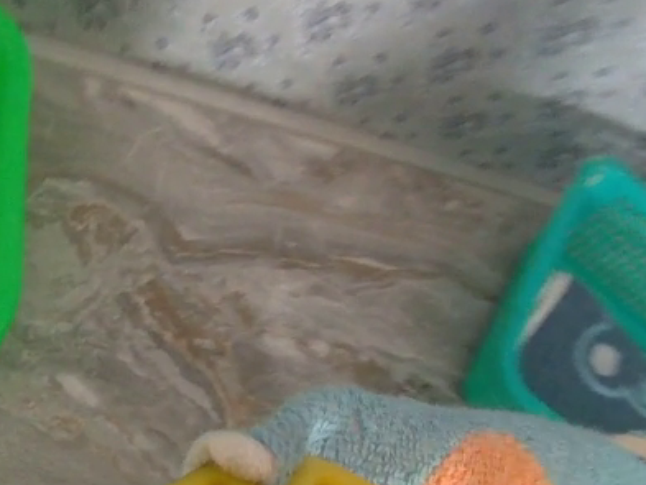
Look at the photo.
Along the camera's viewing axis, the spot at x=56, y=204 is 46.2 cm out.
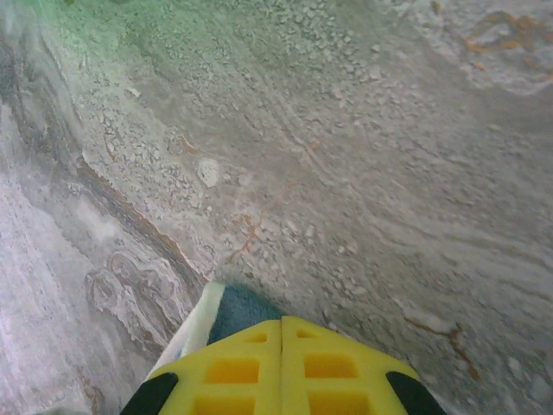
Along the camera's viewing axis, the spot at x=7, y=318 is 24.2 cm out.
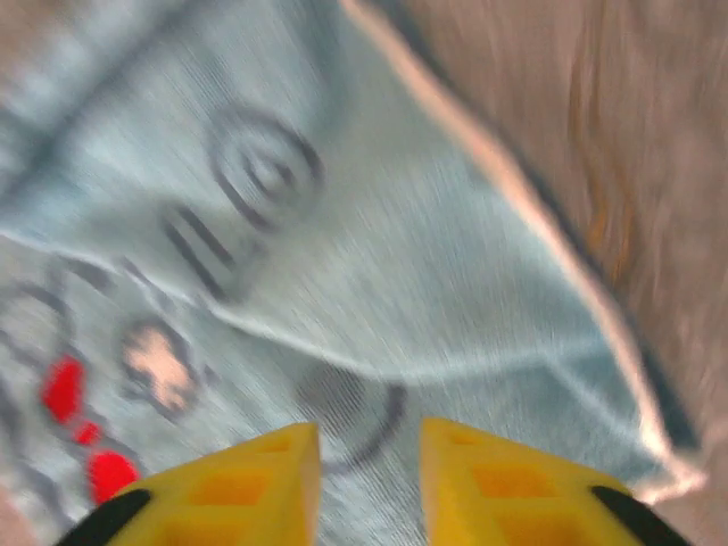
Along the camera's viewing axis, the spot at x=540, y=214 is 14.3 cm out.
